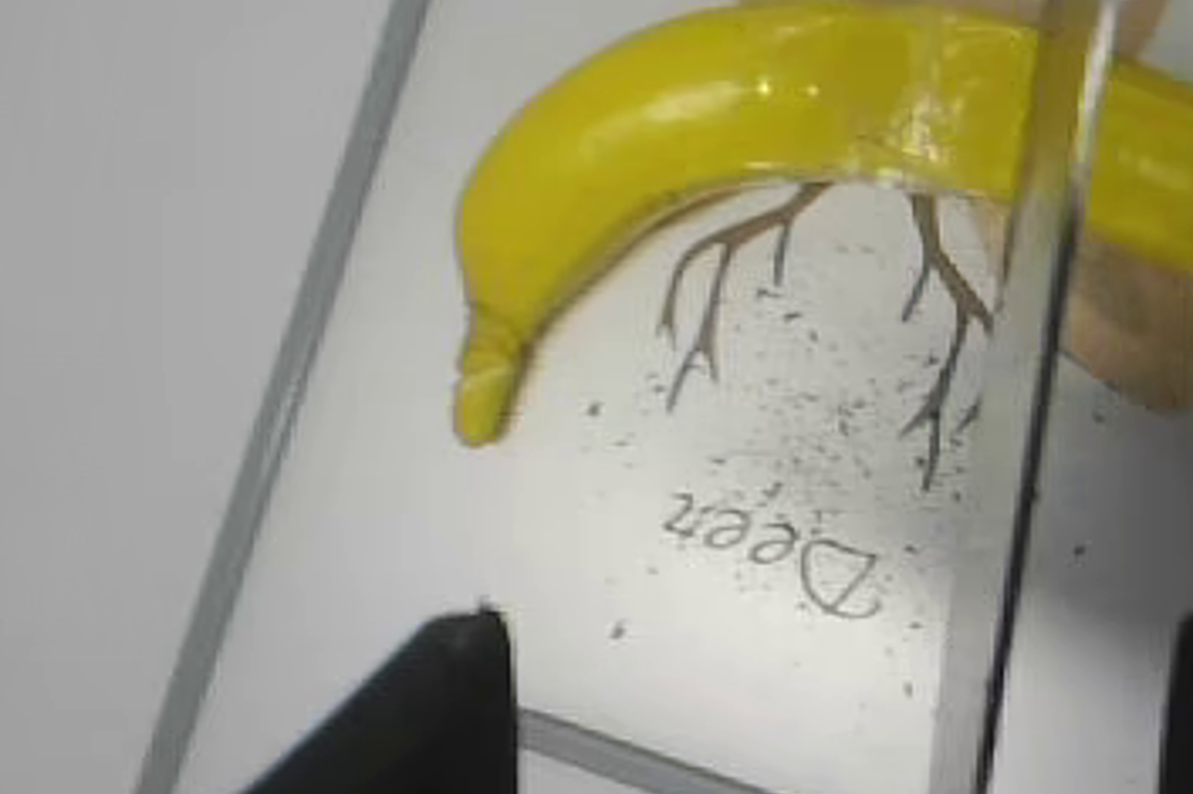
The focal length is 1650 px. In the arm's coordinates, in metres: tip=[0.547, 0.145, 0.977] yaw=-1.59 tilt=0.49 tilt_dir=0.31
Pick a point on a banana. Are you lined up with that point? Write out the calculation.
Banana: pixel (795, 133)
Going straight down, the gripper lands at: (988, 591)
Offset right in the image: about -0.035 m
Offset up in the image: about 0.081 m
Image right, in the arm's axes = (cos(yaw), sin(yaw)) = (cos(-1.59), sin(-1.59)) = (-0.019, -1.000)
Image up, in the arm's axes = (-sin(yaw), cos(yaw)) = (1.000, -0.019)
Move = offset right * image right + offset up * image up = -0.035 * (-0.019, -1.000) + 0.081 * (1.000, -0.019) = (0.082, 0.033) m
New position = tip + move = (0.547, 0.145) + (0.082, 0.033) = (0.629, 0.178) m
Length of the move = sqrt(0.082^2 + 0.033^2) = 0.088 m
Lined up (within 0.02 m)? 0.088 >= 0.02, so no
